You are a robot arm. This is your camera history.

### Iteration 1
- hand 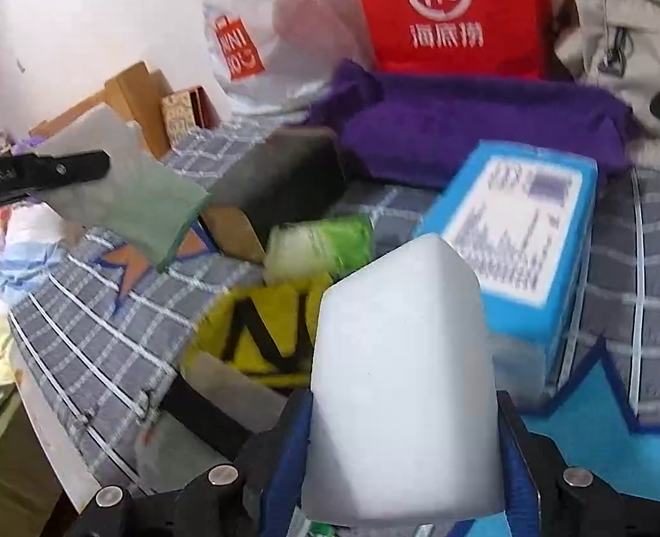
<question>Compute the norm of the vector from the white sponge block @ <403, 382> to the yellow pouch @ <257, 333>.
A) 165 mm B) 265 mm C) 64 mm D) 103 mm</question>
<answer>A)</answer>
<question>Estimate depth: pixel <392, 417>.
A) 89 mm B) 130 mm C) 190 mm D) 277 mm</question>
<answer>A)</answer>

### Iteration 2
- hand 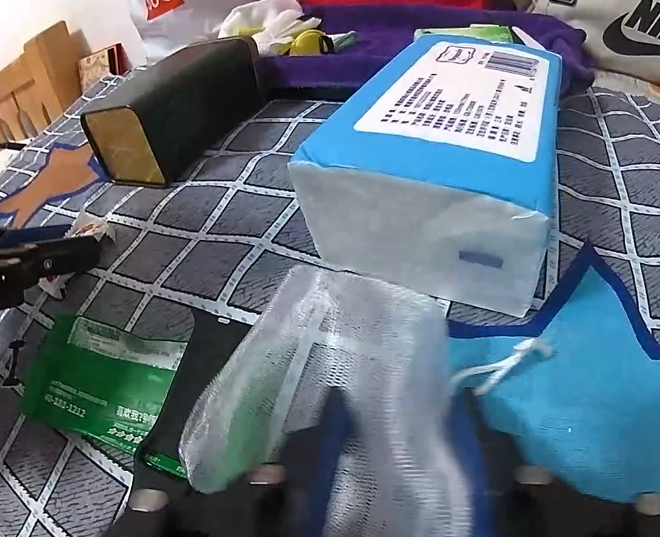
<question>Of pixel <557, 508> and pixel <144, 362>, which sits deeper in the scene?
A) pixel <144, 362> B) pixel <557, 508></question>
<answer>A)</answer>
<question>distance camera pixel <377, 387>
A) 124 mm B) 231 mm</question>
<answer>A)</answer>
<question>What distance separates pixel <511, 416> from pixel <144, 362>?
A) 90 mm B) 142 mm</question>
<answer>B)</answer>
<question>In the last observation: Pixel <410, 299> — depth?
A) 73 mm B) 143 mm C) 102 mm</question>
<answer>B)</answer>
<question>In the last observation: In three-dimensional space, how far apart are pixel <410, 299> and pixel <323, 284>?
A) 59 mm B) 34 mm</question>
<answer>B)</answer>
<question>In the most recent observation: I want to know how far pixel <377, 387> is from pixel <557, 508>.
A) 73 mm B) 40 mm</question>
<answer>A)</answer>
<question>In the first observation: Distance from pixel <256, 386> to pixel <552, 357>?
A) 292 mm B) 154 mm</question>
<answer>B)</answer>
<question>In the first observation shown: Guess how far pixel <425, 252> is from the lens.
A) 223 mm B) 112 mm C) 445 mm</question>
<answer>B)</answer>
